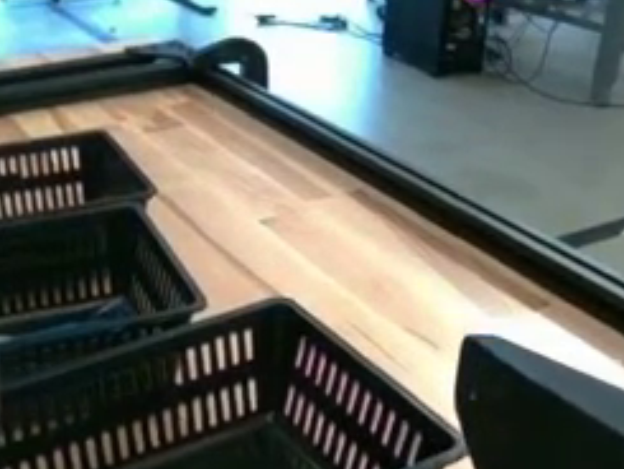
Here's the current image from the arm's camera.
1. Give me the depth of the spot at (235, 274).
48.1 centimeters from the camera.
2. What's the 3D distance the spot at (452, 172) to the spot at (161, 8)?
Best guess: 224.7 centimeters.
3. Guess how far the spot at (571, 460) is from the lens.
8.8 centimeters or so.
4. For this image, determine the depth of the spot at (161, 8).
Approximately 434.6 centimeters.
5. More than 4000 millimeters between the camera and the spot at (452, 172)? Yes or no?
no
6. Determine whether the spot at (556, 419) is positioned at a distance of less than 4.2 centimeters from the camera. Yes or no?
no
